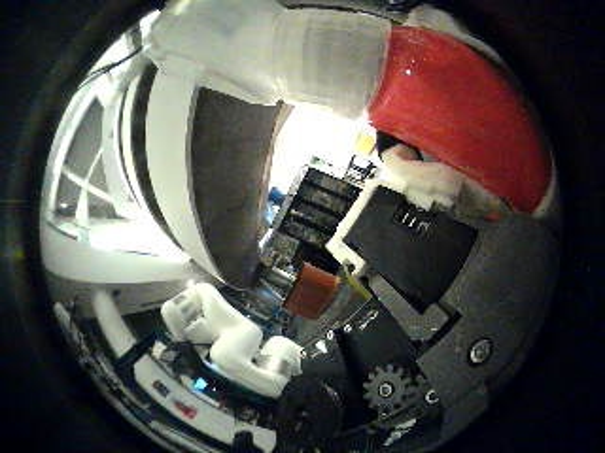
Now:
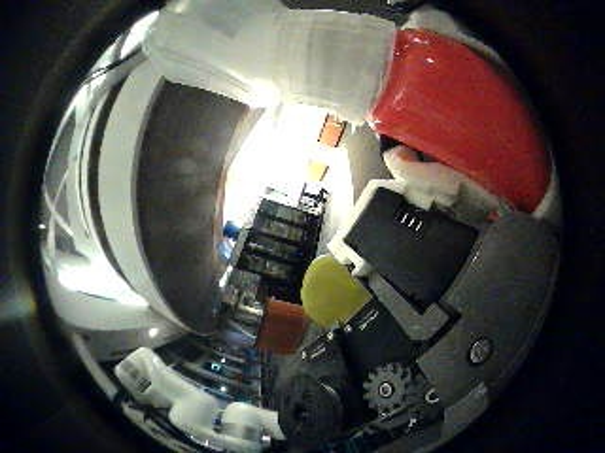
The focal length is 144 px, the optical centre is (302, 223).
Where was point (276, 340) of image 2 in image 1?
[303, 304]
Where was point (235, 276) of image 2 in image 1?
[275, 239]
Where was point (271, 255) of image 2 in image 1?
[311, 223]
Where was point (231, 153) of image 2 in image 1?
[280, 122]
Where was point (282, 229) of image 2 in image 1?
[326, 199]
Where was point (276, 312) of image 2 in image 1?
[307, 279]
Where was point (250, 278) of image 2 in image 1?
[289, 242]
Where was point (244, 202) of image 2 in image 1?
[290, 171]
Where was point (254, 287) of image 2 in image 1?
[291, 251]
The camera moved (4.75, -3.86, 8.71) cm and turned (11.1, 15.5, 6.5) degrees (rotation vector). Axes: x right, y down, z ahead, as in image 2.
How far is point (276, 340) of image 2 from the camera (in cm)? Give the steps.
Match in image 1: (303, 304)
Lens distortion: too large to triangulate
Depth by eye ≈ 216.4 cm
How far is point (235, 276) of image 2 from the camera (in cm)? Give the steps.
Match in image 1: (275, 239)
Lens distortion: too large to triangulate
Depth by eye ≈ 310.0 cm
